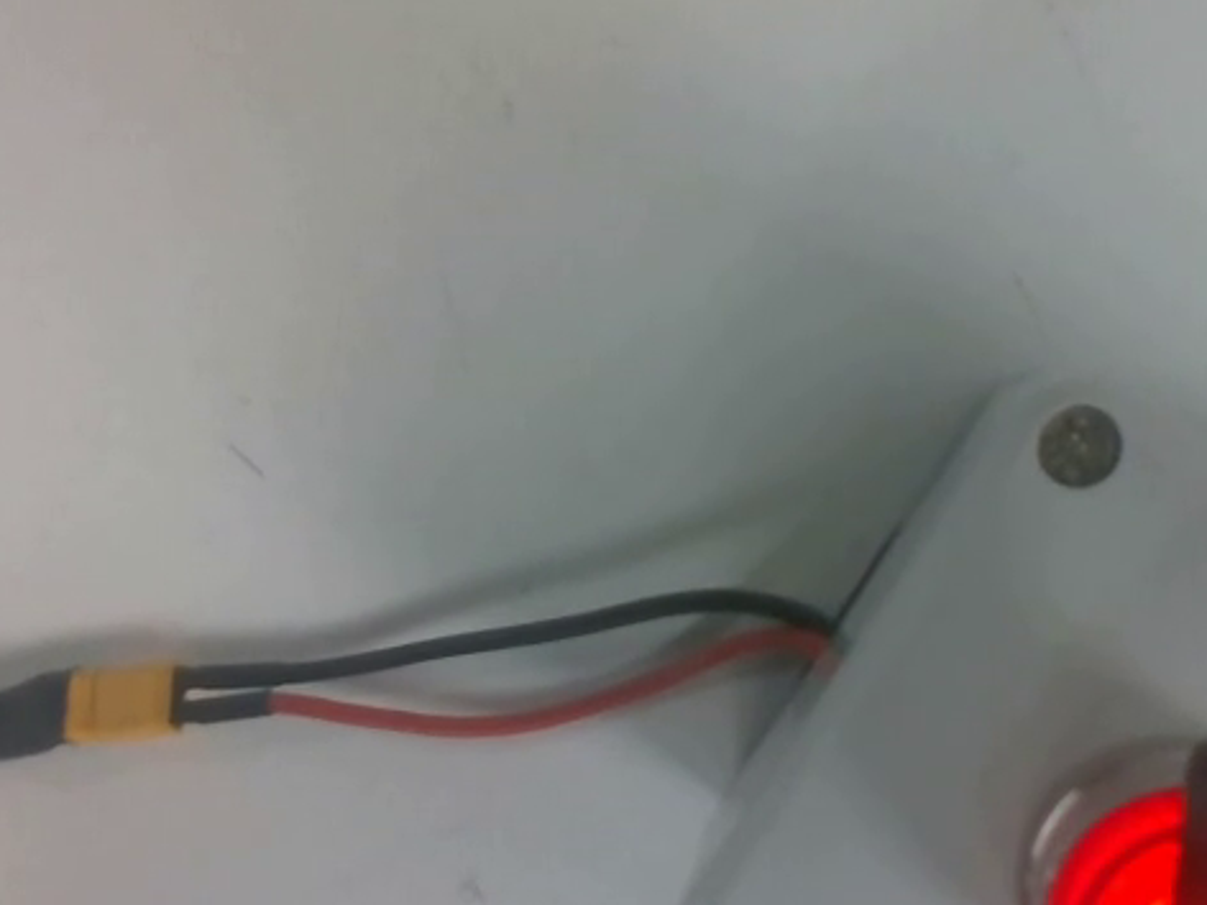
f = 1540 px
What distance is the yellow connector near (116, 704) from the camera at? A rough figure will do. The camera is 22 cm from the yellow connector near (116, 704).
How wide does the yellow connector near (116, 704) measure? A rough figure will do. 1 cm wide.
